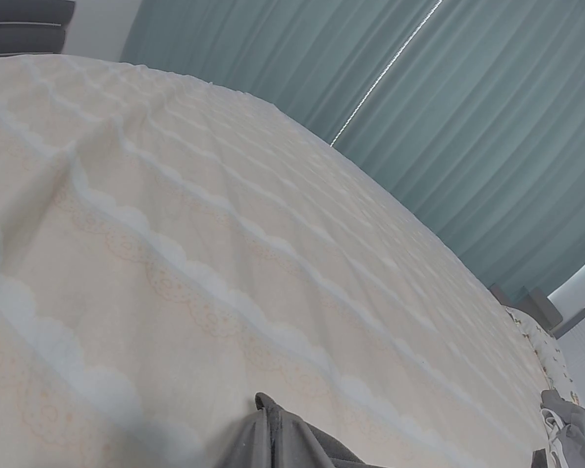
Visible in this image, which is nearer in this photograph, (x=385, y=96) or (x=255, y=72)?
(x=385, y=96)

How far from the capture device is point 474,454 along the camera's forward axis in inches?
5.73

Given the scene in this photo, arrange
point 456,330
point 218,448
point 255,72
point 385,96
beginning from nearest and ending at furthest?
point 218,448, point 456,330, point 385,96, point 255,72

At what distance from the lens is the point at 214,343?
105 mm

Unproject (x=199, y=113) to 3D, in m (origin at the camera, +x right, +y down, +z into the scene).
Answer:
(-0.146, -0.200, 0.389)

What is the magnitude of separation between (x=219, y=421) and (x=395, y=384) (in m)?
0.136

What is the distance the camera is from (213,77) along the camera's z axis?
1411mm

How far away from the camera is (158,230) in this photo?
13.9 centimetres

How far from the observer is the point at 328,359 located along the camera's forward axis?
138mm

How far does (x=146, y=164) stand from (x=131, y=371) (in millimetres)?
168

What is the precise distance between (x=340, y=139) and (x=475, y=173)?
73.8 cm

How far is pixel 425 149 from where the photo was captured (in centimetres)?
124.6

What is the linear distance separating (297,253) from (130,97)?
314 millimetres

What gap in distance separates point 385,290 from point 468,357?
183mm

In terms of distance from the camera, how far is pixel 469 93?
1.095 meters

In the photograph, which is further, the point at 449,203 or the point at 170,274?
the point at 449,203

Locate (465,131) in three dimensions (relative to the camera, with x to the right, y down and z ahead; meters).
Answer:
(0.880, -0.552, 1.161)

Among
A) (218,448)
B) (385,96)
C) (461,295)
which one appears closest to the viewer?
(218,448)

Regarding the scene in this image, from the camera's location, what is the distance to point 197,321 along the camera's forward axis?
109 millimetres

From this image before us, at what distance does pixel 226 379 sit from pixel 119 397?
0.148 ft

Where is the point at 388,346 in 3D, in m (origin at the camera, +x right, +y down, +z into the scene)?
(0.080, 0.089, 0.187)

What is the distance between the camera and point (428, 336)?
24.9 centimetres
